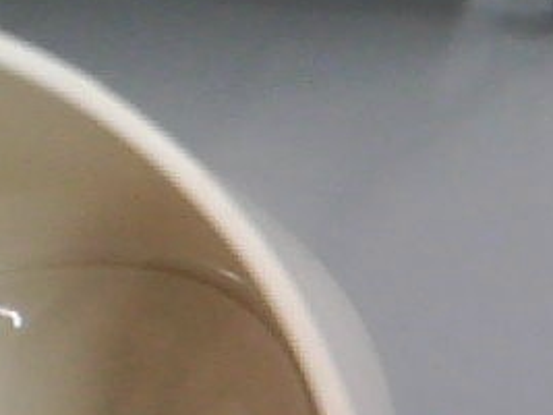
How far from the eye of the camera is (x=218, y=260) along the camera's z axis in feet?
0.568

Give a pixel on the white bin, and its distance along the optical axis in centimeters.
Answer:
(5, 397), 19.3 centimeters

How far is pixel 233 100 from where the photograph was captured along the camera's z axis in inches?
65.15

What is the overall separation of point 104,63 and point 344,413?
171.7 centimetres

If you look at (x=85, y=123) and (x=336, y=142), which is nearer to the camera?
(x=85, y=123)

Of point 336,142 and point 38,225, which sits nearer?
point 38,225

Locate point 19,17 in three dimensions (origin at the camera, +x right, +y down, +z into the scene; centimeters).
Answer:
(-45.5, -33.9, 191.8)

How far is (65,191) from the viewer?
0.552ft

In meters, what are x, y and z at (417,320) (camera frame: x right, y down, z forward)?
(0.179, 0.144, 1.293)

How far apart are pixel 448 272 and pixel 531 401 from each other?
0.731 ft

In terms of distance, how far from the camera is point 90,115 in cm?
14.2

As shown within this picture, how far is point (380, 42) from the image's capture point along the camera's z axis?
66.44 inches

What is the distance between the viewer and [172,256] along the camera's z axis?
0.585ft

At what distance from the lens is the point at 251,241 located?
0.114m

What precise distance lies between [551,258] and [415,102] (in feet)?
1.227

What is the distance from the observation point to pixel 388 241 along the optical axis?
1393 millimetres

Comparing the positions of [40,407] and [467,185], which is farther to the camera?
[467,185]
